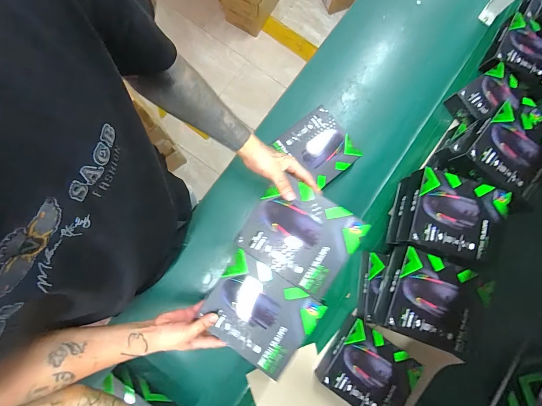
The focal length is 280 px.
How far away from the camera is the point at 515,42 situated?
2.347 feet

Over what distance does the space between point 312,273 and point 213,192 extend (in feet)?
1.111

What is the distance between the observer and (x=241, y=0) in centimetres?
126.6

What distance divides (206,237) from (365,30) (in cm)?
69.3

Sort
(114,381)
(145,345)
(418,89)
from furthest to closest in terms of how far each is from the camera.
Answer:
1. (418,89)
2. (114,381)
3. (145,345)

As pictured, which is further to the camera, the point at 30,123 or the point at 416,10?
the point at 416,10

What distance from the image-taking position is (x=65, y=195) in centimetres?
22.9

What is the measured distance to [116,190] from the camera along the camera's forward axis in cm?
27.7

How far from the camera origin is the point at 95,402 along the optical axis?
462 millimetres

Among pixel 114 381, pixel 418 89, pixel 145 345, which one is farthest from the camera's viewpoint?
pixel 418 89

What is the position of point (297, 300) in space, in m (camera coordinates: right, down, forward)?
(0.045, 0.169, 0.483)

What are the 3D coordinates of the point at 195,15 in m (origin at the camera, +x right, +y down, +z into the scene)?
(-0.399, -0.988, 1.466)

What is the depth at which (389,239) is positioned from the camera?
63.1 cm

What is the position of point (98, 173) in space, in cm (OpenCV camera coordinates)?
(-15.3, -2.7, 24.7)

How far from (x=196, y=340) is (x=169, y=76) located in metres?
0.449

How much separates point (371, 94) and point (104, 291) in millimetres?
732

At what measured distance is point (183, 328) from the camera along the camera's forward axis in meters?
0.484

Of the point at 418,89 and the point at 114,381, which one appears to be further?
the point at 418,89

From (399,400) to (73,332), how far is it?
638 millimetres

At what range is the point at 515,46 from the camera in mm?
712

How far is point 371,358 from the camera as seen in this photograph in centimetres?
60.0

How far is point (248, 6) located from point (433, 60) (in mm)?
925

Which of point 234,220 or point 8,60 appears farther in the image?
point 234,220
